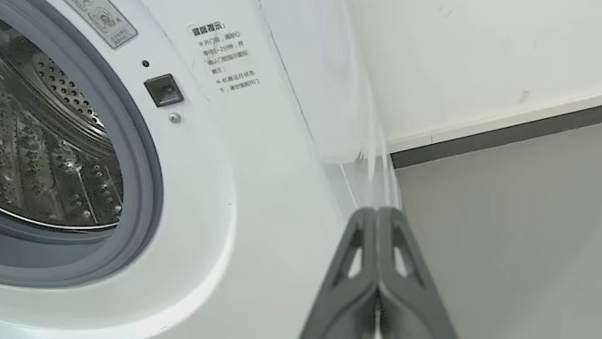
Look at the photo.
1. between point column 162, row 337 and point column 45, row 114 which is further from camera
point column 45, row 114
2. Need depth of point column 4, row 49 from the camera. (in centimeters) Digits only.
79.8
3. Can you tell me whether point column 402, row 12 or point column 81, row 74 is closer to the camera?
point column 81, row 74
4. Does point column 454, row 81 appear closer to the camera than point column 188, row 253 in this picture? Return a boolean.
false
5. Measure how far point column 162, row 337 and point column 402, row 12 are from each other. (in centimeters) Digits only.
71.0
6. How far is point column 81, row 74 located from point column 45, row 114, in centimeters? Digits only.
55.9
